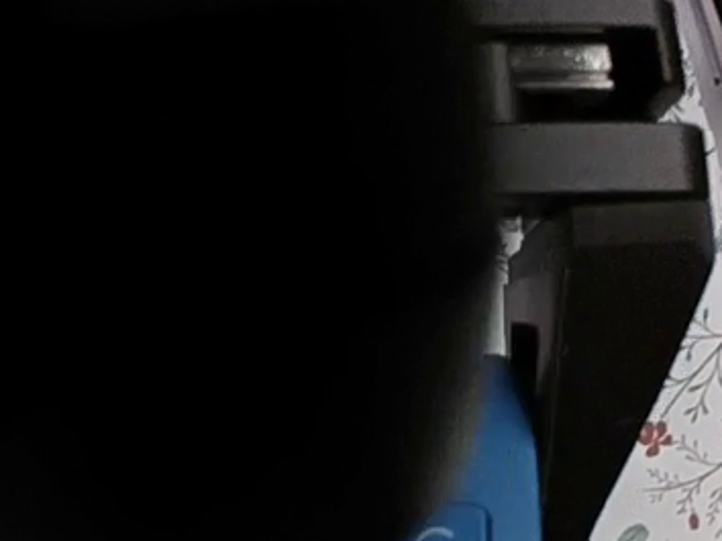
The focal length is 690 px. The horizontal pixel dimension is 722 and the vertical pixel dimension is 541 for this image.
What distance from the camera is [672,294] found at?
0.268 feet

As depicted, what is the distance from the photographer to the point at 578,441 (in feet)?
0.288

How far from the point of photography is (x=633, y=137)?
0.079 m

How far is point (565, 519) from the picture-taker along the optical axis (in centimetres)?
9.2

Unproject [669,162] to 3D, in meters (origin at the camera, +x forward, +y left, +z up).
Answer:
(0.078, -0.037, 0.013)

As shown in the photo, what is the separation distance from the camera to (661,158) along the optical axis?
0.078 metres

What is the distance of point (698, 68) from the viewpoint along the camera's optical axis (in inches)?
16.43

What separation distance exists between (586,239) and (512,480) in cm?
3.1

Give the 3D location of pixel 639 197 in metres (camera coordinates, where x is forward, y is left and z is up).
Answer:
(0.079, -0.033, 0.009)

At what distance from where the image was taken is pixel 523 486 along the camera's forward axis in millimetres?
82

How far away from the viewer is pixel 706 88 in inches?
16.14

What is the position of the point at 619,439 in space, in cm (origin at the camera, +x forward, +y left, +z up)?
(8.8, -3.5, -2.2)

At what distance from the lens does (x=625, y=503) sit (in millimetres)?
330
